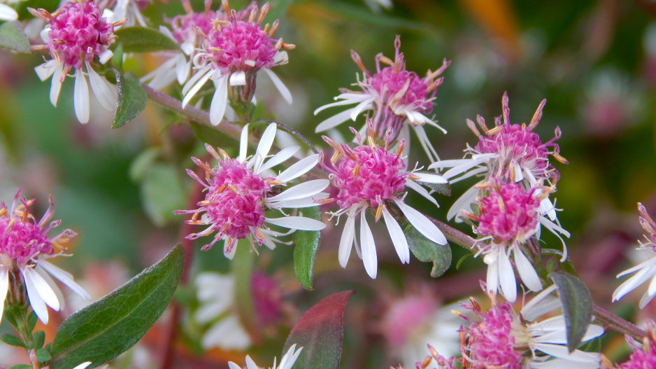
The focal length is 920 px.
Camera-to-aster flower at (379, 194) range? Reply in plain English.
The range from the camera to the aster flower at (379, 194) is 2.7 inches.

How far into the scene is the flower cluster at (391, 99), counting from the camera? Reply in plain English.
The z-distance from the camera to the flower cluster at (391, 99) is 2.9 inches.

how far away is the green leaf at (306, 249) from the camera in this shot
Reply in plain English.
The camera sees the green leaf at (306, 249) at a depth of 2.7 inches.

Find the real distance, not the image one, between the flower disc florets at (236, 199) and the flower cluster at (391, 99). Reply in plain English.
Straight-line distance, the flower disc florets at (236, 199) to the flower cluster at (391, 99): 0.6 inches.

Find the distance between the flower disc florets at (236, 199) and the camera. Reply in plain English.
Relative to the camera, the flower disc florets at (236, 199) sit at a depth of 2.7 inches.

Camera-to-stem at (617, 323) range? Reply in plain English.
The stem at (617, 323) sits 2.5 inches from the camera.

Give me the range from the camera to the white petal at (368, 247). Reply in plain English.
The z-distance from the camera to the white petal at (368, 247) is 2.7 inches.

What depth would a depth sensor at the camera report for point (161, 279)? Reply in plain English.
The range from the camera to point (161, 279) is 2.7 inches.

